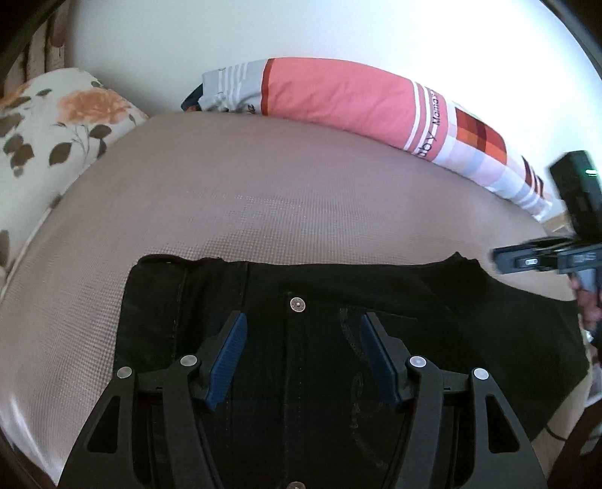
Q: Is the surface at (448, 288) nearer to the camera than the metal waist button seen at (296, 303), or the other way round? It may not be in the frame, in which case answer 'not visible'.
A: The metal waist button seen at (296, 303).
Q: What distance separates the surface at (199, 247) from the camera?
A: About 18.5 cm.
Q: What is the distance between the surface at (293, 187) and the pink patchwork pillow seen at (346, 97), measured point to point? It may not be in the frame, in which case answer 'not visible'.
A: About 24.8 cm.
